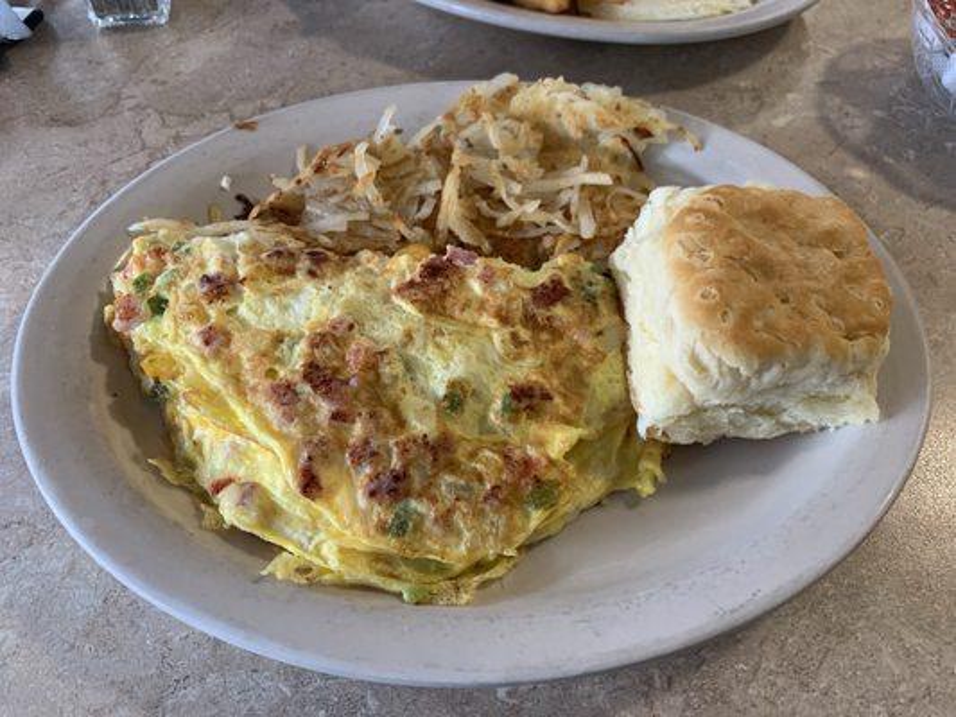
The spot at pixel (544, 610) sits 42 centimeters from the camera.
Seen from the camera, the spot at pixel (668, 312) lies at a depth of 45 centimeters.
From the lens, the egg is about 45 centimeters away.
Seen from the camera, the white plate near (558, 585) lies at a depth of 44 centimeters.
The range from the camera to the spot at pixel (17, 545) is 49 centimeters.
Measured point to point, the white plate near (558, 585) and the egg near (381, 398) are 8 centimeters apart.
